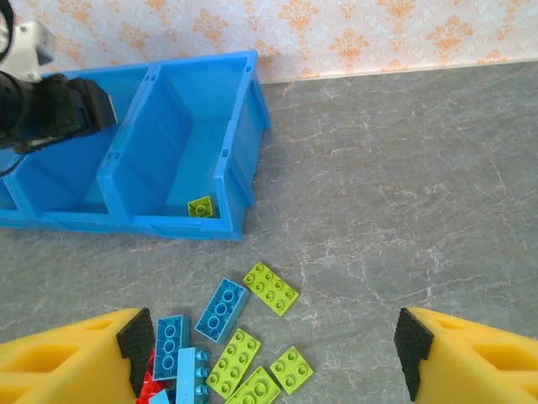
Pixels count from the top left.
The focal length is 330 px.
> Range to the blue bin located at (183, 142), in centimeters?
52.8
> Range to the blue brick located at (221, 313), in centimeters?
37.3
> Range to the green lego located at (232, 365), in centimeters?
34.5
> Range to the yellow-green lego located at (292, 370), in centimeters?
32.7
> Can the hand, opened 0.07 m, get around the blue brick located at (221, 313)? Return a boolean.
true
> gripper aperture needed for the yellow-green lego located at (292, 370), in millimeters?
32
